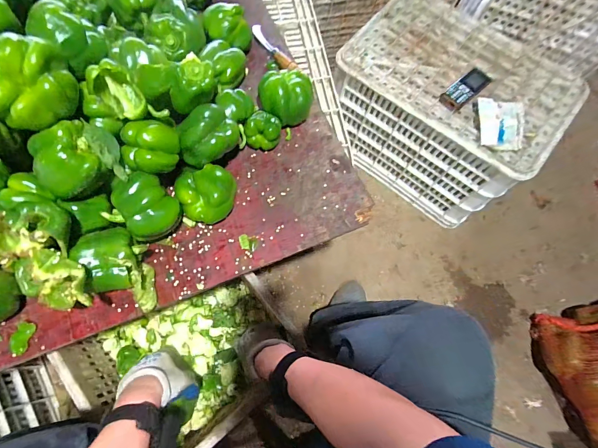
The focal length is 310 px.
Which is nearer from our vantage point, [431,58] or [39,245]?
[39,245]

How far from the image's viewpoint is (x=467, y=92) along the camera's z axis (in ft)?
2.401

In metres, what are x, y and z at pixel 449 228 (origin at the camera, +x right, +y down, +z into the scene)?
(0.418, 0.016, 0.933)

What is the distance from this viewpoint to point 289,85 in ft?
1.757

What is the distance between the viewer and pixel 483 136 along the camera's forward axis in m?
0.717

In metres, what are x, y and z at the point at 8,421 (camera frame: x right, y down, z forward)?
(-0.555, 0.378, 0.531)

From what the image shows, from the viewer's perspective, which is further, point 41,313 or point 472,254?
point 472,254

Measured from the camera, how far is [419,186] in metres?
0.904

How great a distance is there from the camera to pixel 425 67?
79.4cm

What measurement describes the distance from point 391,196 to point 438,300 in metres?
0.327

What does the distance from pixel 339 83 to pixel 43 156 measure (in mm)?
672

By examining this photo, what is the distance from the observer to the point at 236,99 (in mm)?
529

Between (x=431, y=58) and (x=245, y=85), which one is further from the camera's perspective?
(x=431, y=58)

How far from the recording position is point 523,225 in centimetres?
96.3

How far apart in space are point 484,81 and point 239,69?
1.729ft

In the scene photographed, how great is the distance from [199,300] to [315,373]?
0.363 m

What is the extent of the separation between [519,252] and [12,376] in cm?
129.2

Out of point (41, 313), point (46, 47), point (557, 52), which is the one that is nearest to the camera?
point (46, 47)

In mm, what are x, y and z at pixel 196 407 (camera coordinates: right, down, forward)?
(-201, 361, 579)

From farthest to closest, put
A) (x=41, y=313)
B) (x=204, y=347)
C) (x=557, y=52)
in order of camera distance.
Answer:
(x=557, y=52) → (x=204, y=347) → (x=41, y=313)

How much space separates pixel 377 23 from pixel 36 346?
3.193 ft

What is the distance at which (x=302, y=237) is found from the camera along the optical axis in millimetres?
523

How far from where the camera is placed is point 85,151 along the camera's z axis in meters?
0.416
